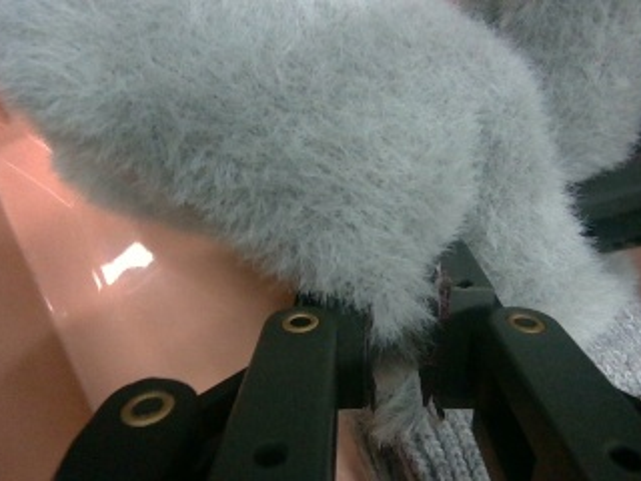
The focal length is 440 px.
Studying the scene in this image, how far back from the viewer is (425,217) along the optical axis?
0.08 m

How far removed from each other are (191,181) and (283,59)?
0.091 ft

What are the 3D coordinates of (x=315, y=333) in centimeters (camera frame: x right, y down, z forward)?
(-0.1, 1.5, 7.0)

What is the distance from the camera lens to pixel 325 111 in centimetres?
8.0

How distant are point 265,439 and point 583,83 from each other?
99 mm

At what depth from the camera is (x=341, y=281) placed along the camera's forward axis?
0.269 feet

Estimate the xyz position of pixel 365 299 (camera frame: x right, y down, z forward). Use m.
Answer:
(0.009, 0.011, 0.083)

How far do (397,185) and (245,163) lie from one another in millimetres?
28

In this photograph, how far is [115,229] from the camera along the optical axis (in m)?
0.17

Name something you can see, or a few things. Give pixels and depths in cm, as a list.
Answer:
- pink box walls [45,301]: 15.8 cm
- hat [323,151]: 8.0 cm

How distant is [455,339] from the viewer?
0.257ft

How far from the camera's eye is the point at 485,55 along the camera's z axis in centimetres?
8.9

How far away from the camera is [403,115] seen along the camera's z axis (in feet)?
0.27

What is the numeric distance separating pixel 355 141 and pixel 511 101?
0.04 metres

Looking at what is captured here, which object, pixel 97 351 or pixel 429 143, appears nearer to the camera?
pixel 429 143

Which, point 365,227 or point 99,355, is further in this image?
point 99,355

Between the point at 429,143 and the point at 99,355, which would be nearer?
the point at 429,143

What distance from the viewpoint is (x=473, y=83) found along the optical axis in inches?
3.42
